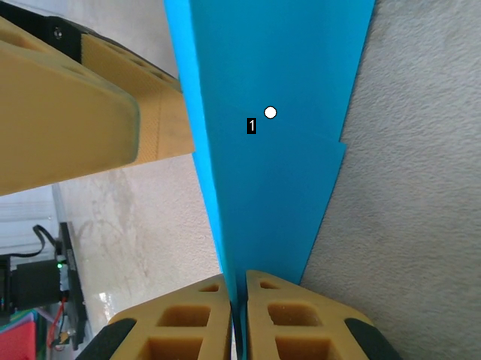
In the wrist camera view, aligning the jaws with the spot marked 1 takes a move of 6 millimetres to the right and 56 millimetres up.
